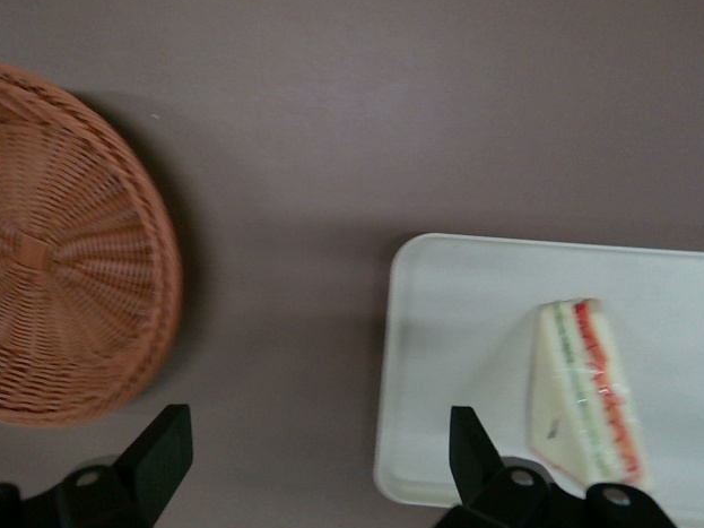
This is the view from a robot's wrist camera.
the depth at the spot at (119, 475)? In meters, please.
Roughly 0.112m from the viewpoint.

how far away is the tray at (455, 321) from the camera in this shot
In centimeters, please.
The depth is 38.0cm.

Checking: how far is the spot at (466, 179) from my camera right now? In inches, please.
It's roughly 13.9in from the lens.

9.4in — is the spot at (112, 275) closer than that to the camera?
no

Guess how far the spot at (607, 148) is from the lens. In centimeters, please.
Close to 34.0cm.

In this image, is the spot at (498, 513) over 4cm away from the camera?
yes

